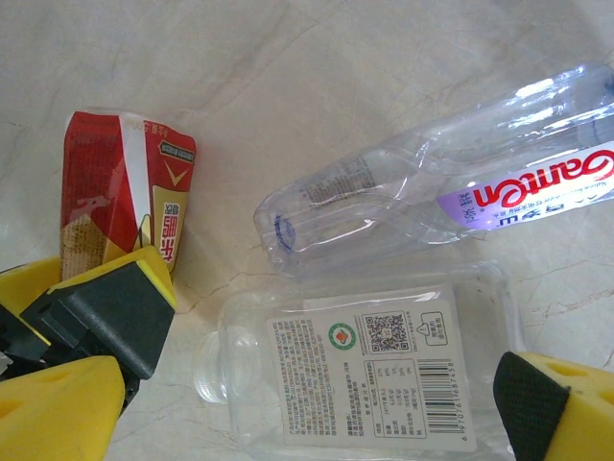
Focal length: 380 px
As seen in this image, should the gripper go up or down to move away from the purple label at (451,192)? Down
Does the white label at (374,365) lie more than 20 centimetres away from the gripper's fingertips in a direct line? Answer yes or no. No
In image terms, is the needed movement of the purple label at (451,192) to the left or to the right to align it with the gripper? Left
